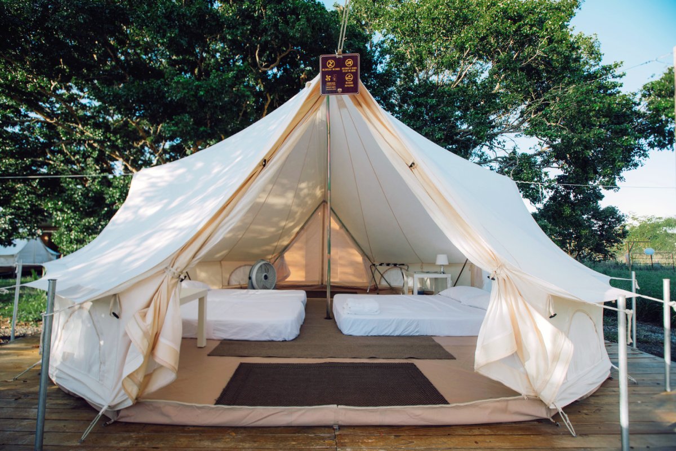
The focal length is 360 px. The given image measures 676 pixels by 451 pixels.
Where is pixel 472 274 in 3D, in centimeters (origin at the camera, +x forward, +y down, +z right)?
(644, 87, 240)

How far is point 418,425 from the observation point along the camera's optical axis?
88.4 inches

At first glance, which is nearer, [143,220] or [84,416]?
[84,416]

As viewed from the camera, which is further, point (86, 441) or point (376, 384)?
point (376, 384)

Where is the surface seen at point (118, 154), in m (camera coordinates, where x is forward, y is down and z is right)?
(8.05, -1.58, -4.87)

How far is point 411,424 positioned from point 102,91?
7.89 metres

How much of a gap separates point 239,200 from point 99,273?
1.12 m

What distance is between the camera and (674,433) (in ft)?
7.16

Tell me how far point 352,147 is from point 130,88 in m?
4.87

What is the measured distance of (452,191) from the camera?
2.56 m

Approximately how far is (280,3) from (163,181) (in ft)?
16.4

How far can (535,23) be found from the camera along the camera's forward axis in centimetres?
834

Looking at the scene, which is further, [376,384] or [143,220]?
[143,220]

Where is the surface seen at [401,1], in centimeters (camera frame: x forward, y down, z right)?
(1034, -639, 181)

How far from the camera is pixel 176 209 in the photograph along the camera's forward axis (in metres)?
3.05

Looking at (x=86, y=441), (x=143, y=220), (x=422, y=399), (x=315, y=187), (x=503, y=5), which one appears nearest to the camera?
(x=86, y=441)

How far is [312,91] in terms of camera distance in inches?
113

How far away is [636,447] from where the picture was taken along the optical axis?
6.63 ft

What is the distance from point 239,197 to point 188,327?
1.93 metres

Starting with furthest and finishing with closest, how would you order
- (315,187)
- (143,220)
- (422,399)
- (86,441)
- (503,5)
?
(503,5) → (315,187) → (143,220) → (422,399) → (86,441)

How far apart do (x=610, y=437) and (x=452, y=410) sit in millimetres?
891

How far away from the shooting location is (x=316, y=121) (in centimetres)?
467

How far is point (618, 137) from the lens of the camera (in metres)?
7.90
